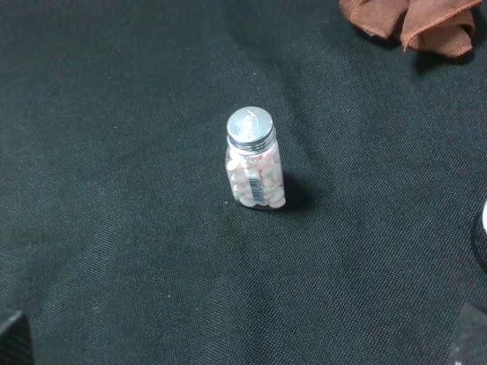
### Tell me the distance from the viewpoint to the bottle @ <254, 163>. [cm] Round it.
37cm.

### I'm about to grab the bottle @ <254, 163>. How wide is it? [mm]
40mm.

